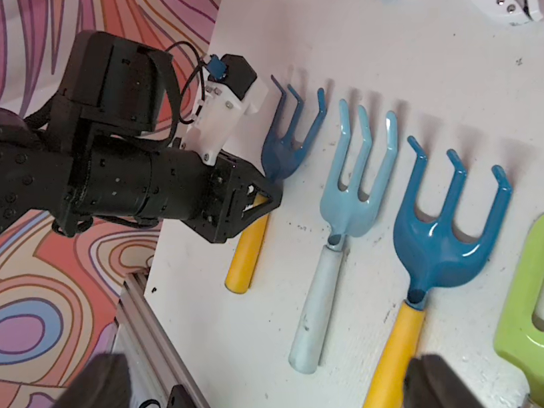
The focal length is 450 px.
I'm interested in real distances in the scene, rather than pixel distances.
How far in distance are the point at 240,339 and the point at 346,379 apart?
0.143 meters

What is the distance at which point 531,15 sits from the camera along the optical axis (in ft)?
0.891

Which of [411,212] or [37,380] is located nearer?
[411,212]

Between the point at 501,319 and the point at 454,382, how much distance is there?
0.785 feet

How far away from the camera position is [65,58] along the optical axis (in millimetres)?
566

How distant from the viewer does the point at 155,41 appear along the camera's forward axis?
2.041 feet

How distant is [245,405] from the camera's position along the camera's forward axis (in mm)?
490

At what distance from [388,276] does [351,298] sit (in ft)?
0.136

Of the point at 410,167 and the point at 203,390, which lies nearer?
the point at 410,167

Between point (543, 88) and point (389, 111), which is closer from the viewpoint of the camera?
point (543, 88)

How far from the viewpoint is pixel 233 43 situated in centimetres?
55.8

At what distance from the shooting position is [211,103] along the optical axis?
404 mm

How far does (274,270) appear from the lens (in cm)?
46.9

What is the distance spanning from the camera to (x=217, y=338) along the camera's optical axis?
536 mm

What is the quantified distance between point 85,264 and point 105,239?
0.043 metres

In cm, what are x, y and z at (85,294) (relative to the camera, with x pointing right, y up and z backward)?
(-28.2, -12.1, -71.1)

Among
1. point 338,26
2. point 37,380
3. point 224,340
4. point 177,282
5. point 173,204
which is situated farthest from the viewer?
point 37,380

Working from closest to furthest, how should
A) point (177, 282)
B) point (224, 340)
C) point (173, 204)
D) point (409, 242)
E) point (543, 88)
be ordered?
point (543, 88), point (409, 242), point (173, 204), point (224, 340), point (177, 282)

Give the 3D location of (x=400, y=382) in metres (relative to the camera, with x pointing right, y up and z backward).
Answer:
(0.092, -0.115, -0.341)

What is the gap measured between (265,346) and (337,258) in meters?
0.131

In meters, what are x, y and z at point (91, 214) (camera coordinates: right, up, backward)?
(-0.135, -0.005, -0.343)

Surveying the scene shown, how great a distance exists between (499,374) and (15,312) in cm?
61.9

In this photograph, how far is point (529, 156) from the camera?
286mm
